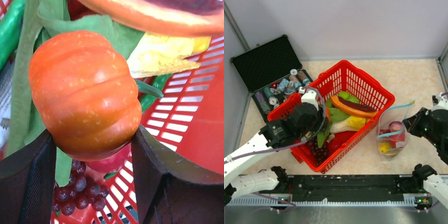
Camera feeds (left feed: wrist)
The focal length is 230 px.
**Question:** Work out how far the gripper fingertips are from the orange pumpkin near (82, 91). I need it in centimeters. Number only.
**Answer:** 4.9

